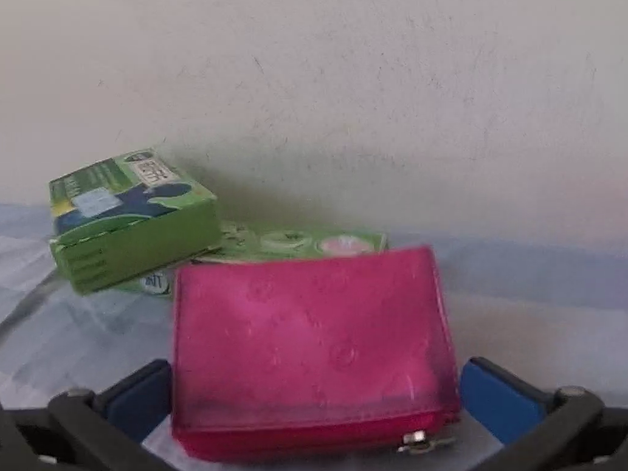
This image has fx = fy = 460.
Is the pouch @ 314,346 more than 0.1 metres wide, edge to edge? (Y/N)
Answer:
N
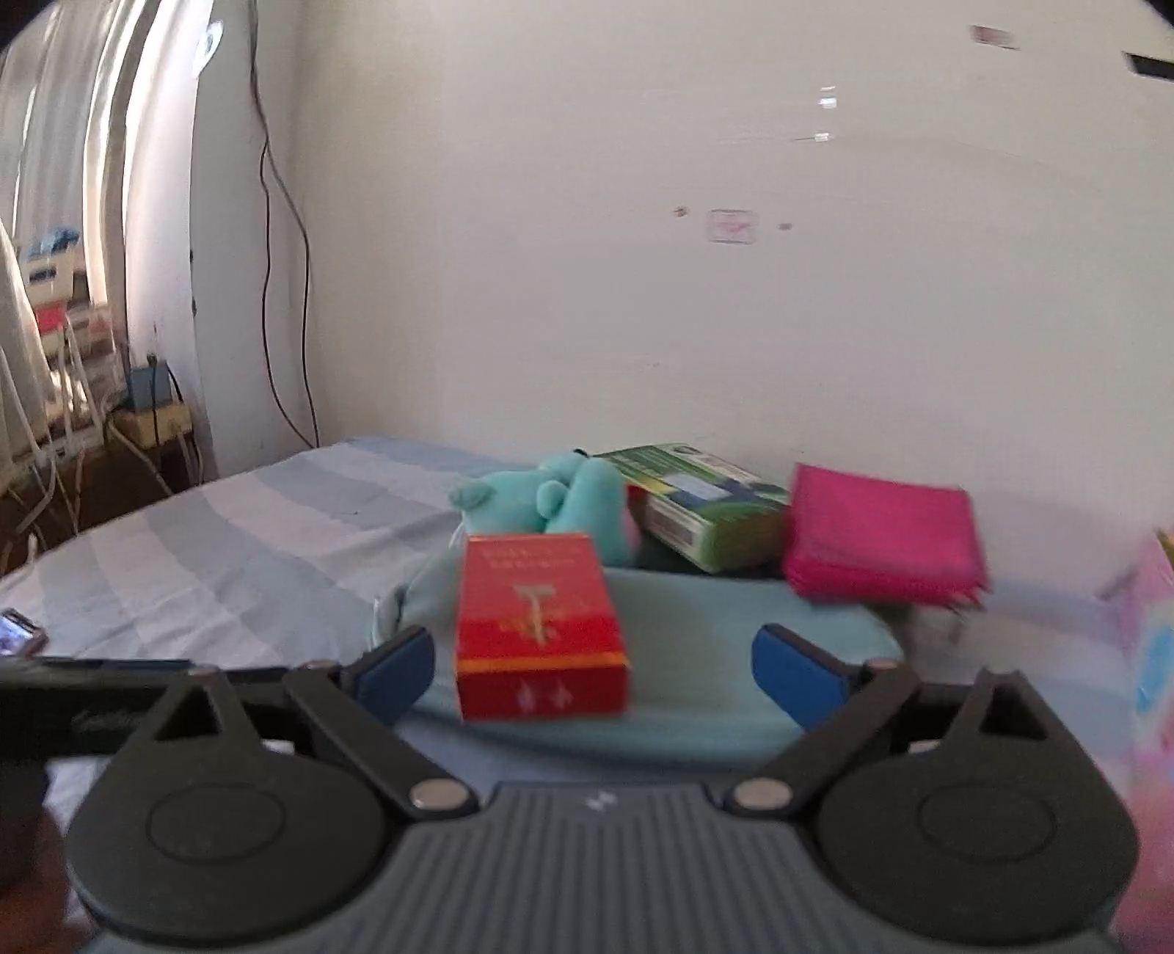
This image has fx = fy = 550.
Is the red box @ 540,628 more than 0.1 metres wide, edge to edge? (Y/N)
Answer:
N
